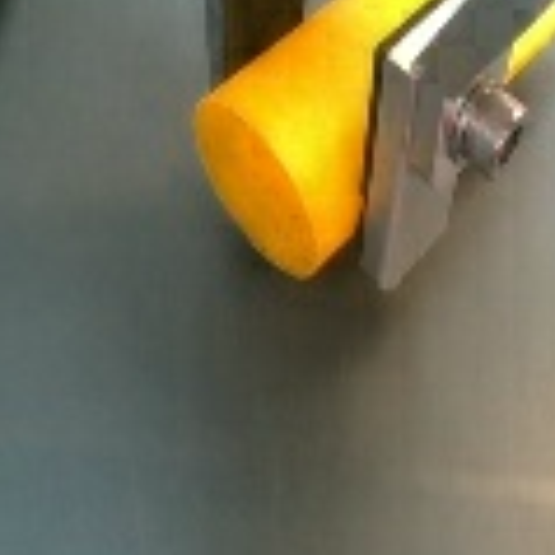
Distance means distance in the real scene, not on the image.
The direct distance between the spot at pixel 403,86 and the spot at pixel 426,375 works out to 0.05 m.
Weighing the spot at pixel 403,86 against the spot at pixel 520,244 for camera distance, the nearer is the spot at pixel 403,86.
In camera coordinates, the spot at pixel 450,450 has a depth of 0.14 m.
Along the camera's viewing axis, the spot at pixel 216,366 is 0.15 m out.
